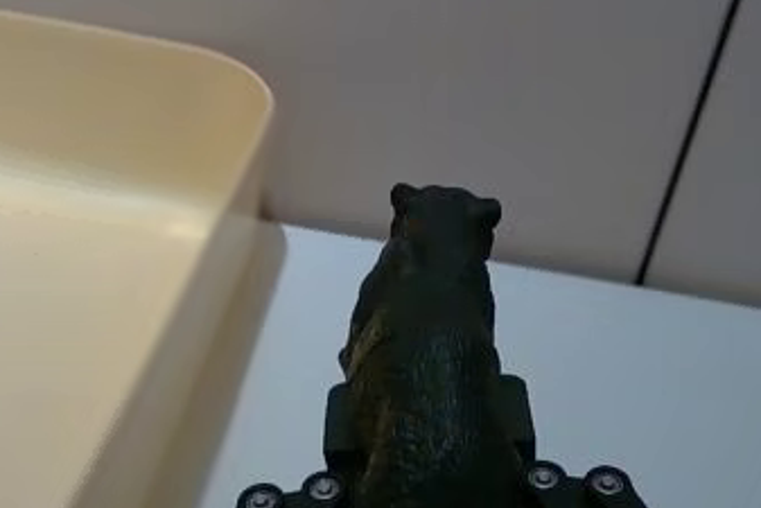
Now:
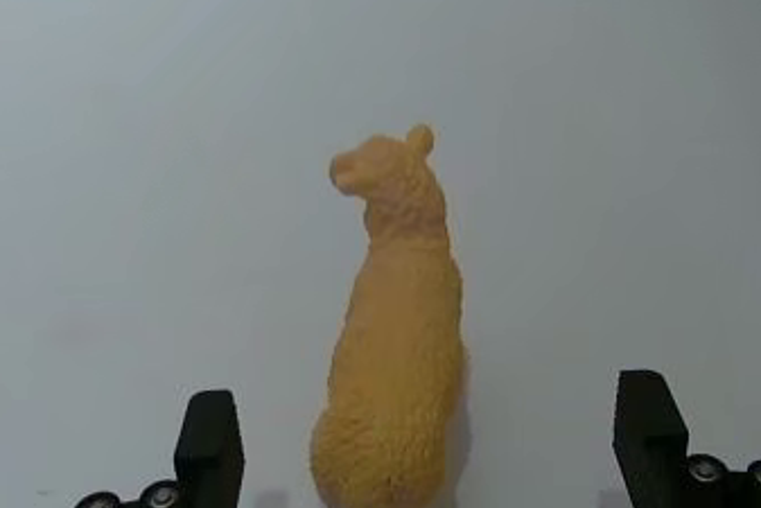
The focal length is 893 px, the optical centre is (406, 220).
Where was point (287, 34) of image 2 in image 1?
[610, 407]
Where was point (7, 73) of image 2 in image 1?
hidden
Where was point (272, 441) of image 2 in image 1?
out of view
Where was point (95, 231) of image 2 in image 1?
out of view
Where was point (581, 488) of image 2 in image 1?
out of view
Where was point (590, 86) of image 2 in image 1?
out of view
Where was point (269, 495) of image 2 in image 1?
out of view
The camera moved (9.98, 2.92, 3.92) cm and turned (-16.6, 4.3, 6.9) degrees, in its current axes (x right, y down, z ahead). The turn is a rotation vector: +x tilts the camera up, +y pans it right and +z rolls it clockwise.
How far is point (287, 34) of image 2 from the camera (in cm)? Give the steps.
Same point in image 1: (610, 407)
Lens distortion: small
Corrected for the turn = (610, 407) rotated by (16.6, -4.3, -6.9) degrees = (543, 124)
Disparity in x = 543 − 287 = 256 px
Pixels from centre = 543 − 406 = 137 px
Depth = (focal length × move right − pixels from centre × move ahead) ÷ disparity = (893 × 9.98 − 137 × 3.92) ÷ 256 = (8912.14 − 537.04) ÷ 256 = 8375.1 ÷ 256 = 32.7 cm
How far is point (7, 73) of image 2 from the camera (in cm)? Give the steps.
Same point in image 1: hidden, so can't triangulate
Estimated depth ≈ 29.6 cm
